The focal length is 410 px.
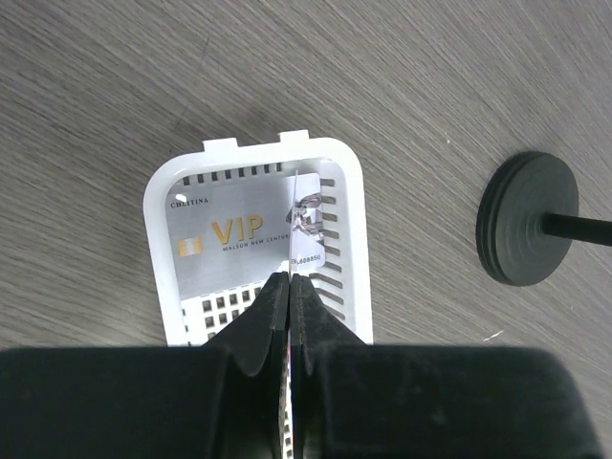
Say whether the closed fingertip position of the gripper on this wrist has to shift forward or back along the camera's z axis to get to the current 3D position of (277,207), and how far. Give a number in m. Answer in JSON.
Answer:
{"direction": "forward", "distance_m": 0.070}

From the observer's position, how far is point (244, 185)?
20.8 centimetres

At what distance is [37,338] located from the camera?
0.616ft

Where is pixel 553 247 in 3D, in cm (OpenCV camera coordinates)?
(20.0, 1.4, 33.9)

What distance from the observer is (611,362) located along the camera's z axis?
1.535 ft

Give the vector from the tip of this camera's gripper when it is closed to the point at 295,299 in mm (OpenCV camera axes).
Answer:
(4, 0, -36)

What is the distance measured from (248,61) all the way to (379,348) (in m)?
0.205

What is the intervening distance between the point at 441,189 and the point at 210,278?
0.174m

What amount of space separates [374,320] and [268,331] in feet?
0.681

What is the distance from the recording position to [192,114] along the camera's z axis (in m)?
0.204

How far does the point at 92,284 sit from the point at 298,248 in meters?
0.106

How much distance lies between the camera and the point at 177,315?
176mm

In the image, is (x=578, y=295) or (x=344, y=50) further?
(x=578, y=295)

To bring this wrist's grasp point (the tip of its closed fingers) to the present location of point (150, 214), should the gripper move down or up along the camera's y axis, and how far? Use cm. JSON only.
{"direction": "up", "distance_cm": 2.5}

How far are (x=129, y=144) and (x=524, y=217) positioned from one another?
0.280 m

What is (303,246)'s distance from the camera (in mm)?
231

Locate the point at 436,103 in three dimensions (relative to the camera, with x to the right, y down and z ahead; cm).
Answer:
(8.7, -8.4, 27.8)

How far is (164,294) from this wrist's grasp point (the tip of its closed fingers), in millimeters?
58

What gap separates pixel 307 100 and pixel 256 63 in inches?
1.37

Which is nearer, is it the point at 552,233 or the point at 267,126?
the point at 267,126

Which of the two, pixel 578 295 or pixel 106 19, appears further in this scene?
pixel 578 295

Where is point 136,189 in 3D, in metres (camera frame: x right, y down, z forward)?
(-0.082, -0.019, 0.197)

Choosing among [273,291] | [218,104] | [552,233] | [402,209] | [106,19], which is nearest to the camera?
[273,291]

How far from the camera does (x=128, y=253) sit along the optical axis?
201 mm

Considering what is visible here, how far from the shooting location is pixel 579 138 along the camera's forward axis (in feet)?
1.187

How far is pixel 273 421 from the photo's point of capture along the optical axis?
0.069 meters

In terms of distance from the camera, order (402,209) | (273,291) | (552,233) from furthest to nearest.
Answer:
(552,233), (402,209), (273,291)
